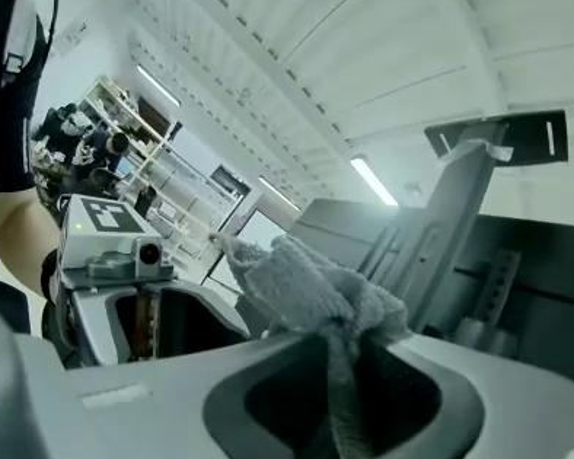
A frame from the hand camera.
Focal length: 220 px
lens-to-spot at pixel [293, 38] distance: 156 centimeters
the spot at pixel [398, 273] compared to the spot at pixel [274, 111], nearer: The spot at pixel [398, 273]
the spot at pixel [477, 110] observed depth: 97 centimeters
camera proximity the spot at pixel [200, 126] vs the spot at pixel [246, 128]: The spot at pixel [246, 128]
the spot at pixel [498, 232] depth estimate: 23 centimeters
3D distance between the spot at pixel [498, 232] and the spot at pixel [200, 126]: 547 centimeters
